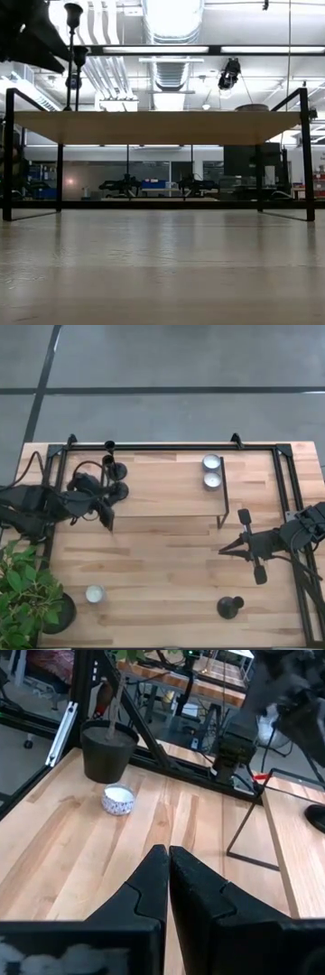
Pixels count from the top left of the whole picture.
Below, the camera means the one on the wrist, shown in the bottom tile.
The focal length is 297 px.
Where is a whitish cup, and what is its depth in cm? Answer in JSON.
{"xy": [117, 800], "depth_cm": 53.1}
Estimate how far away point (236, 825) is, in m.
0.615
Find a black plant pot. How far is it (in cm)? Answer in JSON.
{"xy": [107, 751], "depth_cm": 56.0}
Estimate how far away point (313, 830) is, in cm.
39.0
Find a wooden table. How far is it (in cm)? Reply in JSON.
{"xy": [40, 867], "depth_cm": 41.9}
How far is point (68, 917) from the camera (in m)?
0.371
